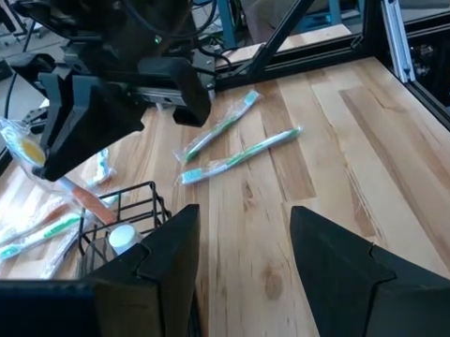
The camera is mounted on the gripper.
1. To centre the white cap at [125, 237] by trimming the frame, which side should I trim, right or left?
Right.
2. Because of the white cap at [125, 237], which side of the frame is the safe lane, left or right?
Right.
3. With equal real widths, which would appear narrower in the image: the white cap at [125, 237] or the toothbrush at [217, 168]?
The toothbrush.
